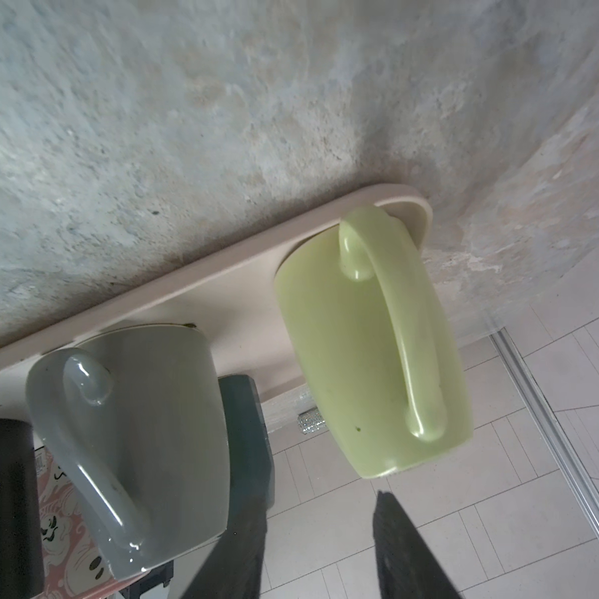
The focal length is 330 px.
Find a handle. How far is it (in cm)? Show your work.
Location: (379, 252)
Edge pixels: (357, 208), (447, 420)
Apparent size = sqrt((447 - 357)^2 + (420 - 208)^2) = 230 px
True size ≈ 8.6 cm
Depth = focal length * true size / apparent size = 330 * 8.6 / 230 = 12.3 cm
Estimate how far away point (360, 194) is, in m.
0.139
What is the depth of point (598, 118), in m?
0.174
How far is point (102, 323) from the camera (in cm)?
13.8
